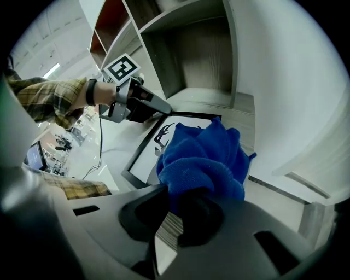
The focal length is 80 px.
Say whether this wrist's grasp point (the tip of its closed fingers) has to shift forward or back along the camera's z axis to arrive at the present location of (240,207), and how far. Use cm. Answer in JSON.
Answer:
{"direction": "back", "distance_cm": 6.7}

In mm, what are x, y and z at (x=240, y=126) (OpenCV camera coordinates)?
(147, -33, 157)

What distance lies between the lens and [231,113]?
18.6 cm

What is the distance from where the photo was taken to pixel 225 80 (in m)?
0.239

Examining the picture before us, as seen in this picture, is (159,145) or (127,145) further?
(127,145)

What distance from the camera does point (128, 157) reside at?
0.622 feet

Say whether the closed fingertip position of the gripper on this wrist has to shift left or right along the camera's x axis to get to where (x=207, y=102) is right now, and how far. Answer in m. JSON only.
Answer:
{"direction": "right", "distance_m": 0.109}

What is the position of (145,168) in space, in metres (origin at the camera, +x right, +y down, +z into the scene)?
(-0.057, 0.054, 0.152)

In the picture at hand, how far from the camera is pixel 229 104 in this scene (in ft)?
0.634

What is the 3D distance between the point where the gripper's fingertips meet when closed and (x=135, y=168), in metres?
0.096

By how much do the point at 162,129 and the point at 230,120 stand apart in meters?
0.169

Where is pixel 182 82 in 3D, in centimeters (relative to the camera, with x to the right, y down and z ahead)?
(3.6, -28.1, 34.6)

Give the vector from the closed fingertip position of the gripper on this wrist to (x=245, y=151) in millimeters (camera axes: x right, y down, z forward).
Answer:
(136, -34, 18)

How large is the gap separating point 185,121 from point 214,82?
23.7 centimetres

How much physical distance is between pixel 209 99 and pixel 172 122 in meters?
0.151

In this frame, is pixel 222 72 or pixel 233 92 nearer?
pixel 233 92

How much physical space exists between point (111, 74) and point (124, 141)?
0.611ft

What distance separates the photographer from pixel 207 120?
0.181m

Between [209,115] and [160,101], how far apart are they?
0.416ft

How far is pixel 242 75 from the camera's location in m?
0.188

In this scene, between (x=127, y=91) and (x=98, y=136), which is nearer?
(x=127, y=91)

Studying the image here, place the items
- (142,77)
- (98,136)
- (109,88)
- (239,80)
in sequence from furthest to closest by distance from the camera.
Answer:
1. (142,77)
2. (98,136)
3. (239,80)
4. (109,88)

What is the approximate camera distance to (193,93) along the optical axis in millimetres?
297

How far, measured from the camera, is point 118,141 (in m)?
0.252

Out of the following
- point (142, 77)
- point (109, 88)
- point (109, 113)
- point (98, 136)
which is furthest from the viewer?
point (142, 77)

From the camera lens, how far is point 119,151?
216 mm

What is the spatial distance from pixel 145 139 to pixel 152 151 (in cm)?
4.7
